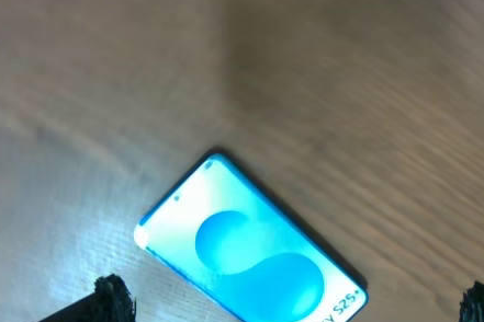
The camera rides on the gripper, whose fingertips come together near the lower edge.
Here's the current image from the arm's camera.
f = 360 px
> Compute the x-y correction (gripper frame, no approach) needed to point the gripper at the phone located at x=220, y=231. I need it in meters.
Left by 0.049 meters / down by 0.059 meters.
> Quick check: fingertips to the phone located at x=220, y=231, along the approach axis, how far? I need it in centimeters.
Around 12.6 centimeters.
